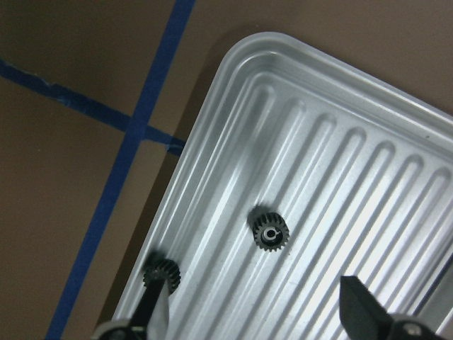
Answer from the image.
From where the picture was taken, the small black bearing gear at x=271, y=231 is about 19.8 cm away.
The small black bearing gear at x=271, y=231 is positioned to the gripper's right.
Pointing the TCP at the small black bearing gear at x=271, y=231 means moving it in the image up.
